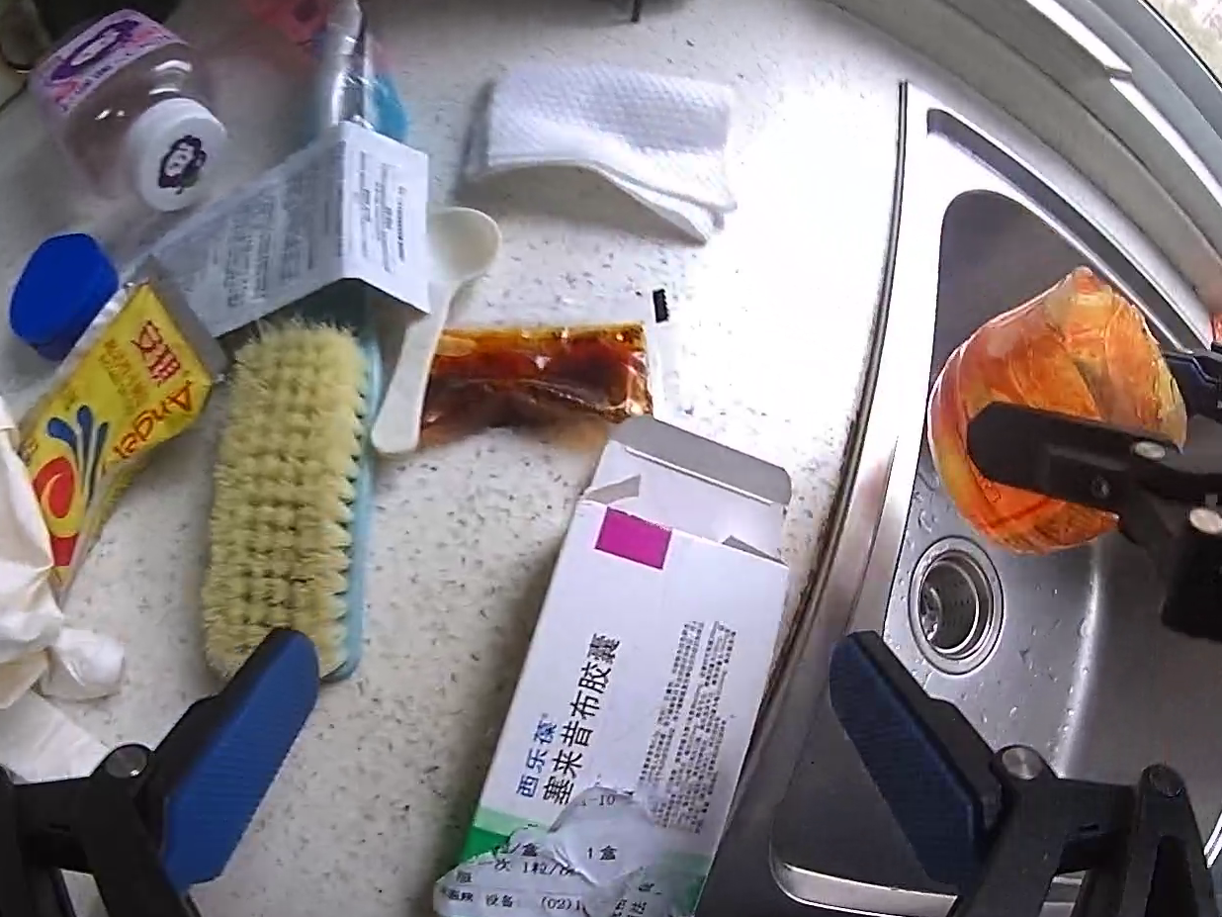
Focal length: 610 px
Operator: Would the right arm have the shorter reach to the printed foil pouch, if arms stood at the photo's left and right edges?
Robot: no
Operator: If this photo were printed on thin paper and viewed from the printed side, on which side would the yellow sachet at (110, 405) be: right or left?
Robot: left
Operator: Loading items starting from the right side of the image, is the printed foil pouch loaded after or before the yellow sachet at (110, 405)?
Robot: before
